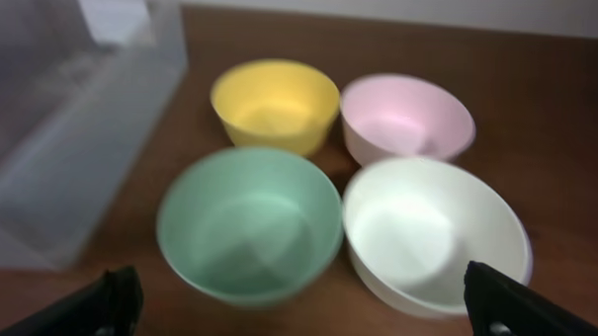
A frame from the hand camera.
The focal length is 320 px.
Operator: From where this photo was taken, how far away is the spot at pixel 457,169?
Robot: 25cm.
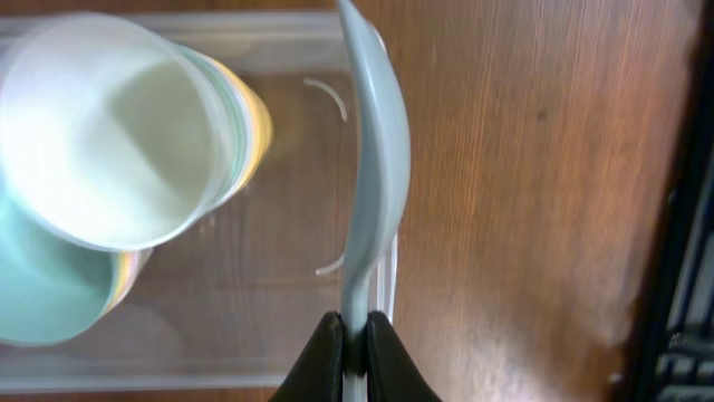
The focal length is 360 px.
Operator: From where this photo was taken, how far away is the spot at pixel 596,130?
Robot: 26cm.
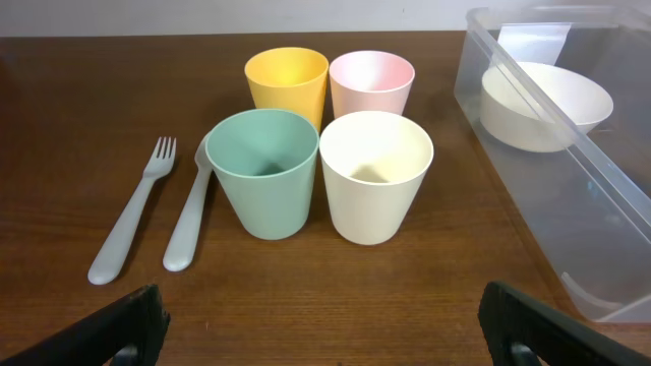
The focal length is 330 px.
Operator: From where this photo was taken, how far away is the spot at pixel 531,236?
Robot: 27cm.
